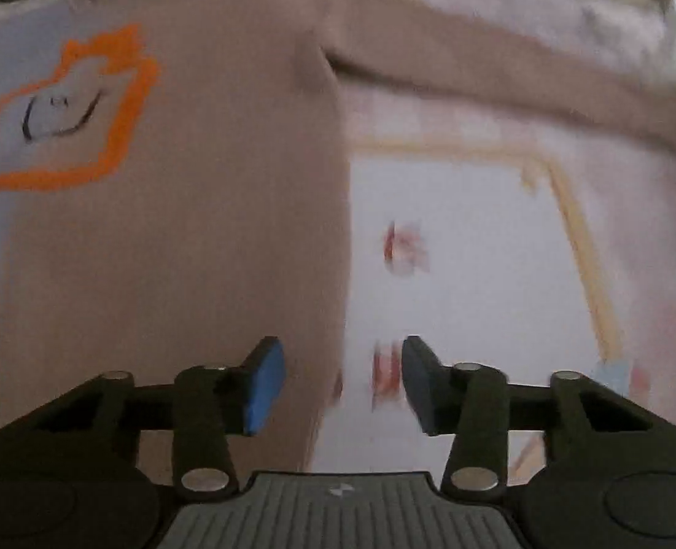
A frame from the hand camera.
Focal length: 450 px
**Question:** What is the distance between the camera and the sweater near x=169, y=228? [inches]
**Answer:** About 8.2 inches.

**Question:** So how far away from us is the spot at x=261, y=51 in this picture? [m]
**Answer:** About 0.287 metres.

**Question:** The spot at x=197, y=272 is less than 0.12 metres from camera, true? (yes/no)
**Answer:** No.

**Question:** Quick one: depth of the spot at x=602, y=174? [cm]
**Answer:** About 25.2 centimetres.

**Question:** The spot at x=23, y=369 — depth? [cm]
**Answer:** About 16.7 centimetres.

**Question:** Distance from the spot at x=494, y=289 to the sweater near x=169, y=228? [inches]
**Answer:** About 6.2 inches.

